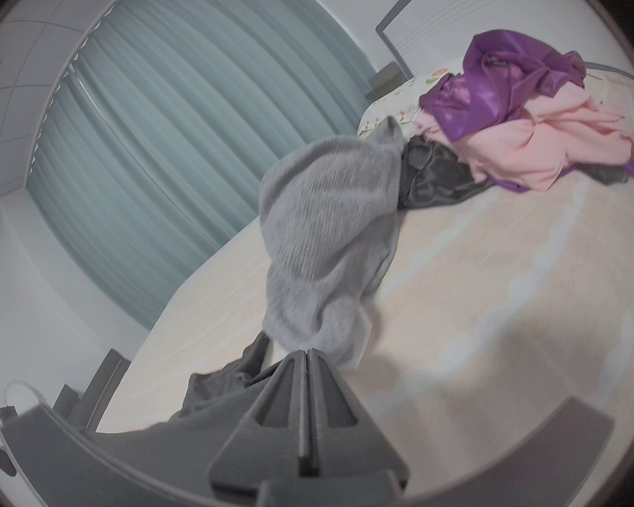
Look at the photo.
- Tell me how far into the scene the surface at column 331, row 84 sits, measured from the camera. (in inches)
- 39.9 in
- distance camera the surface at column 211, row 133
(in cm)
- 101.7 cm
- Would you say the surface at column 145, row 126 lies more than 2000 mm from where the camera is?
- nope
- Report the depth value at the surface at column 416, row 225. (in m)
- 0.183 m
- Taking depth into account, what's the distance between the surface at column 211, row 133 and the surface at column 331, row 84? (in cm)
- 86.2 cm
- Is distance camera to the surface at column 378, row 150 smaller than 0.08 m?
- nope
